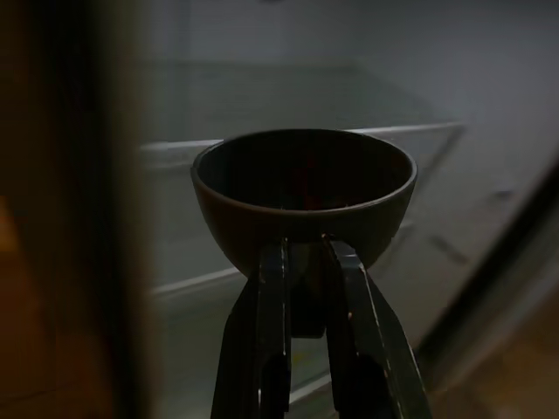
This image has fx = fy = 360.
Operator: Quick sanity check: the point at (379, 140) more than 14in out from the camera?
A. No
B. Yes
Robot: A.
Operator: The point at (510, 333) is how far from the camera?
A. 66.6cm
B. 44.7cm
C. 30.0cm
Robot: B.
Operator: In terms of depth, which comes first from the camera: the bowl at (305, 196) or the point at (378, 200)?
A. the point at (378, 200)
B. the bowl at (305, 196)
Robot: A.
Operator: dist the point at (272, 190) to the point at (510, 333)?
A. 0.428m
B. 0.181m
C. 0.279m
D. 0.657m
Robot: A.
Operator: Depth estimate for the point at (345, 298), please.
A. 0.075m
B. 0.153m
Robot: A.
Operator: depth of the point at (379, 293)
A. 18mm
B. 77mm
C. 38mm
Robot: B.
